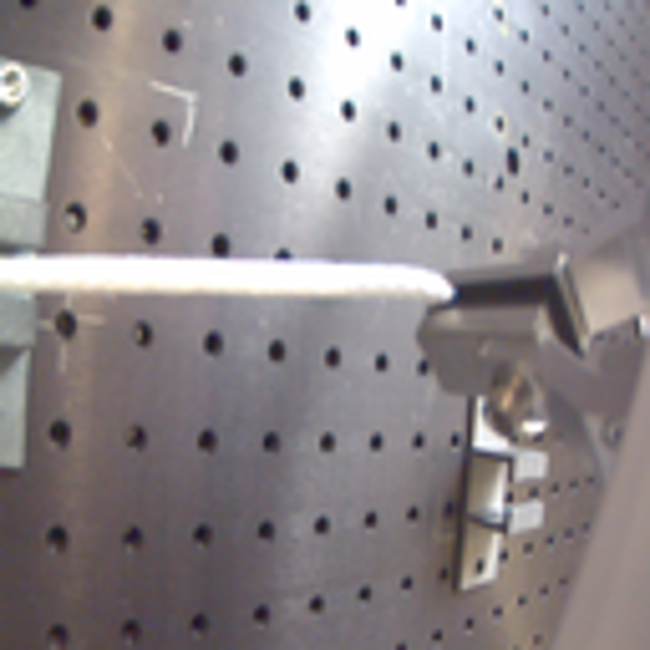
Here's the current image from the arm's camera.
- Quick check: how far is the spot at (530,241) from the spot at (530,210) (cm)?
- 1.3cm.
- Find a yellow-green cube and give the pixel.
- Can't see any yellow-green cube.
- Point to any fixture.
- (505,495)
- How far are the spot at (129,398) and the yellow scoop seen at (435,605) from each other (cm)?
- Yellow scoop not found.
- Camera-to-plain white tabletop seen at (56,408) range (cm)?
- Not in frame.
